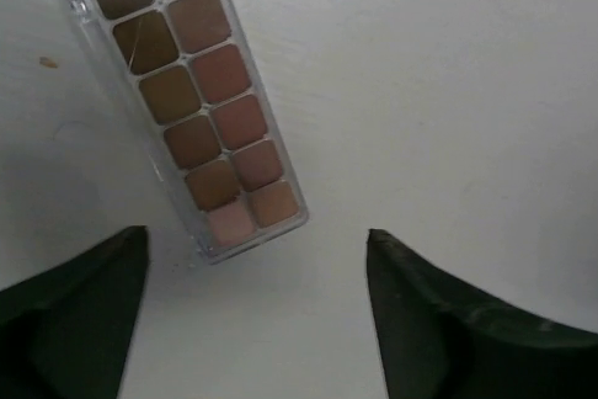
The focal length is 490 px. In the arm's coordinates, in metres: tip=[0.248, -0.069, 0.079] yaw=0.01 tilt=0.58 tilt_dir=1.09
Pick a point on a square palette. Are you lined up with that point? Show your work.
Square palette: at (154, 16)
Where the gripper would land: (217, 172)
Gap right in the picture: about -0.020 m
Gap up in the picture: about 0.062 m
Picture right, in the arm's axes = (cos(yaw), sin(yaw)) = (cos(0.01), sin(0.01)) = (1.000, 0.010)
Picture up, in the arm's axes = (-sin(yaw), cos(yaw)) = (-0.010, 1.000)
Move = gap right * picture right + gap up * picture up = -0.020 * (1.000, 0.010) + 0.062 * (-0.010, 1.000) = (-0.021, 0.062) m
Goal = tip + move = (0.248, -0.069) + (-0.021, 0.062) = (0.227, -0.007) m
Length of the move = sqrt((-0.021)^2 + 0.062^2) = 0.065 m
Lined up (within 0.02 m)? 0.065 >= 0.02, so no
